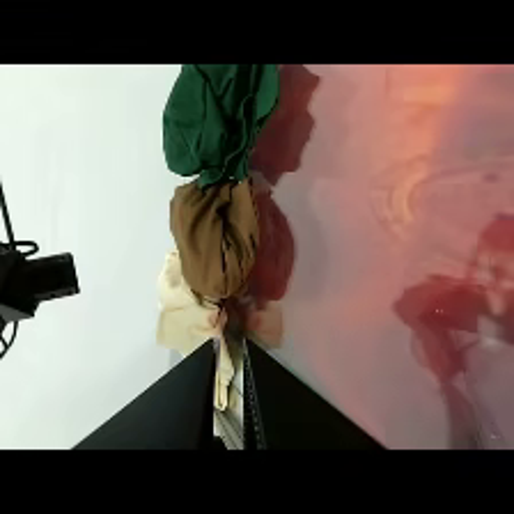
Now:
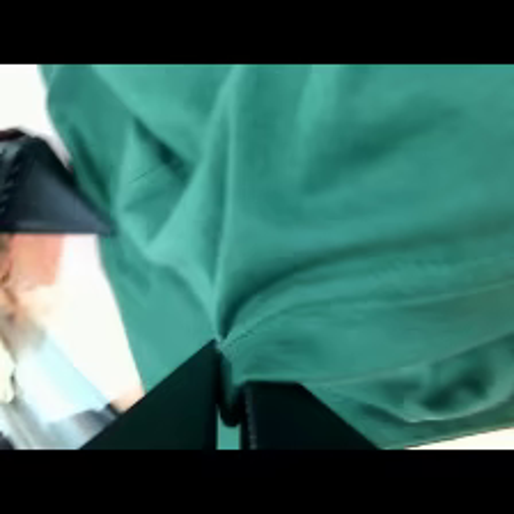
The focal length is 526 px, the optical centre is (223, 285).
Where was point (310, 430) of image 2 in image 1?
on the gripper
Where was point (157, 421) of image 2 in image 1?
on the gripper
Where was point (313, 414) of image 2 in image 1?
on the gripper
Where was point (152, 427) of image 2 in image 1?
on the gripper
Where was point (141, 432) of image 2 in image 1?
on the gripper
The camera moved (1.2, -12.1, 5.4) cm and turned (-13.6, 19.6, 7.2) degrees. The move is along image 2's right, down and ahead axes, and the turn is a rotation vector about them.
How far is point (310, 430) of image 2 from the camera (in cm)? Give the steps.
In image 1: it moves with the camera, so can't triangulate
Depth by eye ~ 10.8 cm
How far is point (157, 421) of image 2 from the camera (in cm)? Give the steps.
In image 1: it moves with the camera, so can't triangulate
Depth by eye ~ 11.1 cm
